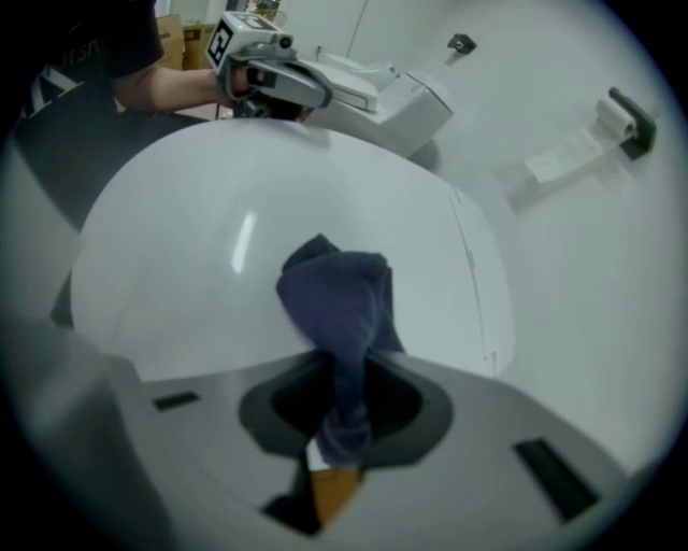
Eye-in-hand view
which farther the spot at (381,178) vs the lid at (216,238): the spot at (381,178)
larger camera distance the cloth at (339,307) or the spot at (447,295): the spot at (447,295)
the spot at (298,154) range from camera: 6.2 inches
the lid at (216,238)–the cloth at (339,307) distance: 4.2 inches
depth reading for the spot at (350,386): 3.6 inches
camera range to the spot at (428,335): 6.2 inches
